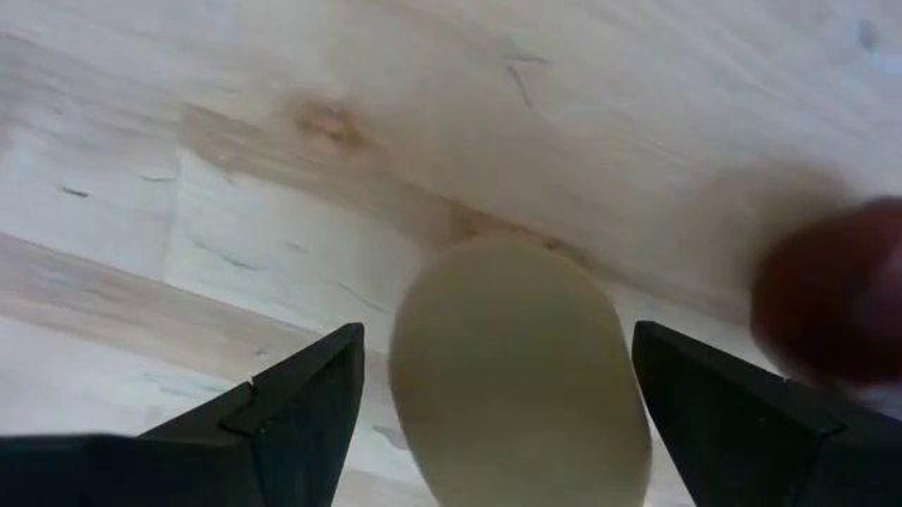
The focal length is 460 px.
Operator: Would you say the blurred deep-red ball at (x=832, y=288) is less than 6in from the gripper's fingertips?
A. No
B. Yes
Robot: B.
